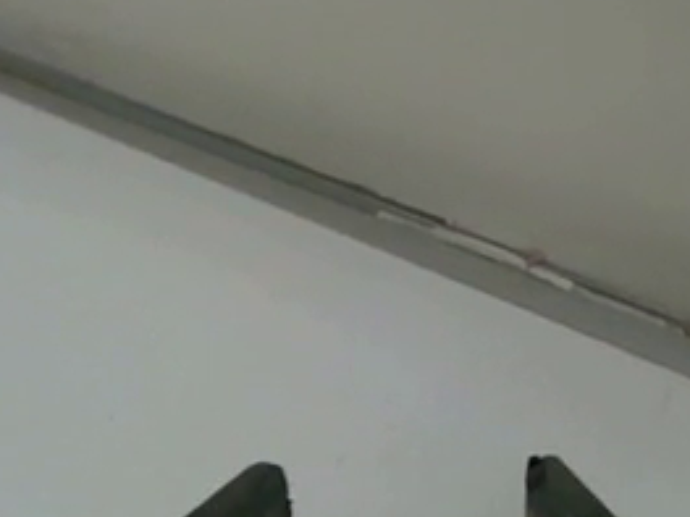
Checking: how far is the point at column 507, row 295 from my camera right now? 48.6 centimeters
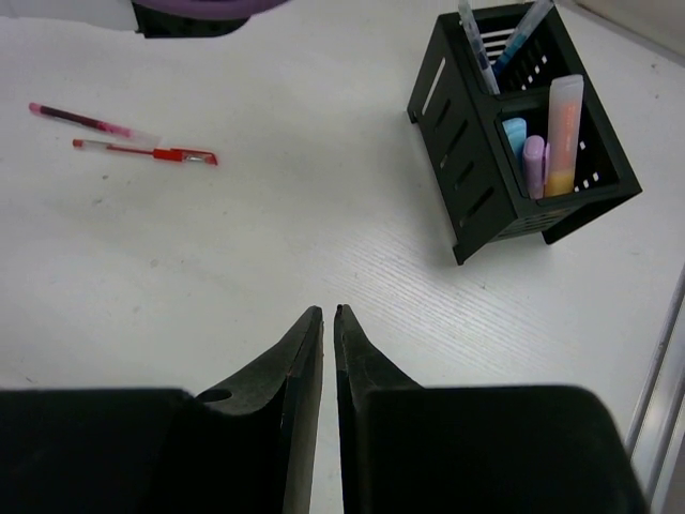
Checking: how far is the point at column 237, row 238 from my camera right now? 41.9 centimeters
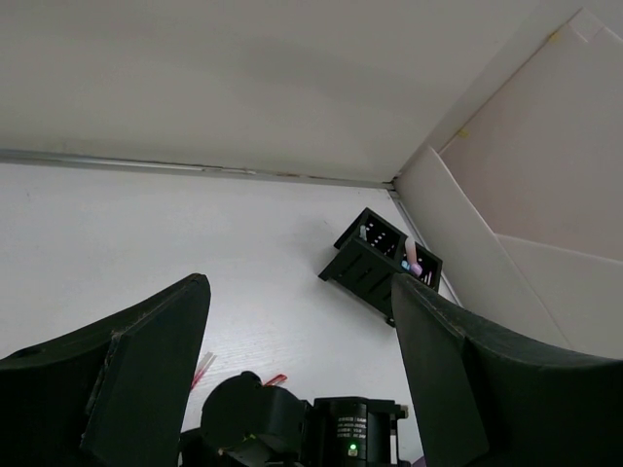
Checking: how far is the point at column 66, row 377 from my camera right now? 6.3 centimeters
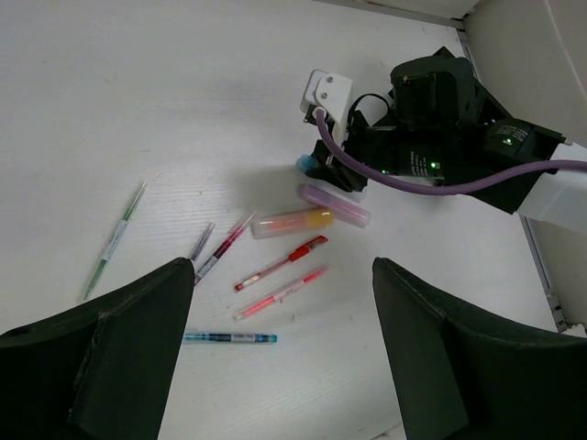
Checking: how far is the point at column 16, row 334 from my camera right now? 7.2 centimeters
